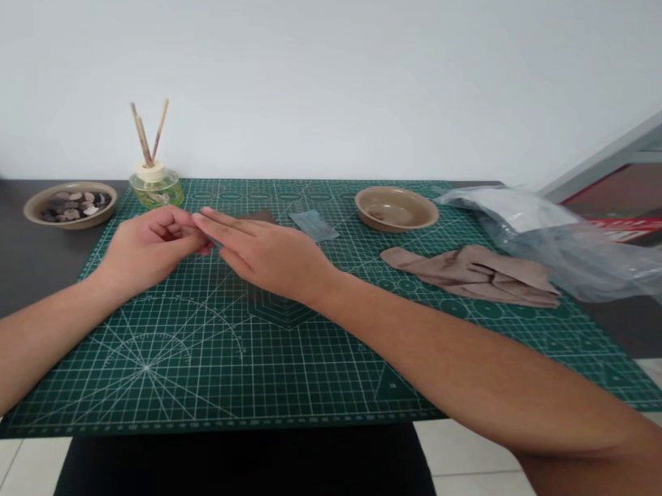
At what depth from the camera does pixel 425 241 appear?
425 mm

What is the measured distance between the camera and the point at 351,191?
1.570 feet

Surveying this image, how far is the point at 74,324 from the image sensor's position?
165 mm

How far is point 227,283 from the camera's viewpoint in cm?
28.6

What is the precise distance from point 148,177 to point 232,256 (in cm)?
22.6

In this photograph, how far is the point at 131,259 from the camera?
0.614 feet

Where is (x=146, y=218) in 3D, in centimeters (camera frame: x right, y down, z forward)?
(-16.9, -3.6, 19.8)

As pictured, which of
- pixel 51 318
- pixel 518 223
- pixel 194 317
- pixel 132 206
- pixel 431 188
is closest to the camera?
pixel 51 318

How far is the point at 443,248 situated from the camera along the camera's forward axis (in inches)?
16.53

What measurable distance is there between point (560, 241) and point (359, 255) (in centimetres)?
26.9

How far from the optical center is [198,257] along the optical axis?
0.299 meters

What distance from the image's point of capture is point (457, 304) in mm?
353

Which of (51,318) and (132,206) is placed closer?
(51,318)

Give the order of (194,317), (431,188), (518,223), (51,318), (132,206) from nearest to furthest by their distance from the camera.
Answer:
1. (51,318)
2. (194,317)
3. (132,206)
4. (518,223)
5. (431,188)

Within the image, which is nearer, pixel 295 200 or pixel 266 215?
pixel 266 215

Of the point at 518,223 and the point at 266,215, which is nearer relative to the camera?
the point at 266,215

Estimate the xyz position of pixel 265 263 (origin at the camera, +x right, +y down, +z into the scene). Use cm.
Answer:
(-5.5, 1.7, 20.6)

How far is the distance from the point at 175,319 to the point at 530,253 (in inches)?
18.08

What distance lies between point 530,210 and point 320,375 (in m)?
0.398

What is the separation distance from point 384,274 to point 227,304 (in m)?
0.205

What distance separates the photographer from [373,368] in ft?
0.889

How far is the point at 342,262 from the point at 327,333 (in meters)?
0.124

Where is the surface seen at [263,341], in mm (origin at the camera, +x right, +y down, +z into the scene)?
(-69, 128, 254)
